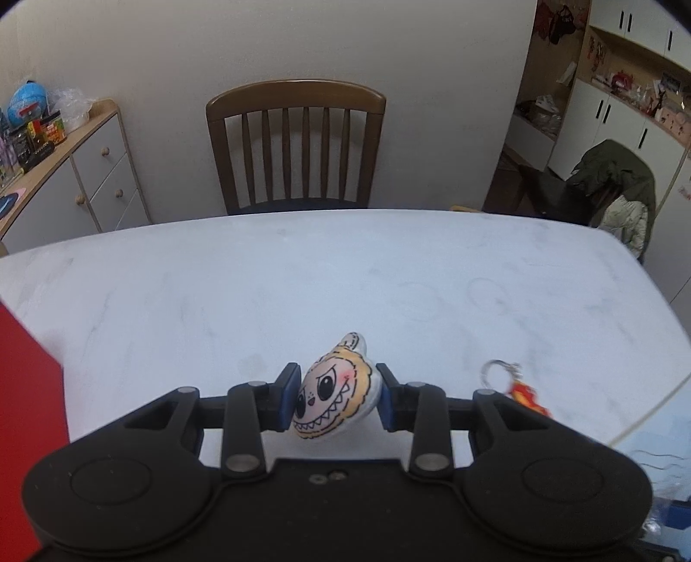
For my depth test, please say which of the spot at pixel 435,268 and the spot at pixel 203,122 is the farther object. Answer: spot at pixel 203,122
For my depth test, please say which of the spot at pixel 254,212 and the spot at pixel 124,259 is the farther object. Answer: spot at pixel 254,212
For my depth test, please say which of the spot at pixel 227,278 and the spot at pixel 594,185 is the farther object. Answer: spot at pixel 594,185
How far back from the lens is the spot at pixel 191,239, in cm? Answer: 30.6
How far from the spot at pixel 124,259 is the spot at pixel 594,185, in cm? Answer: 165.9
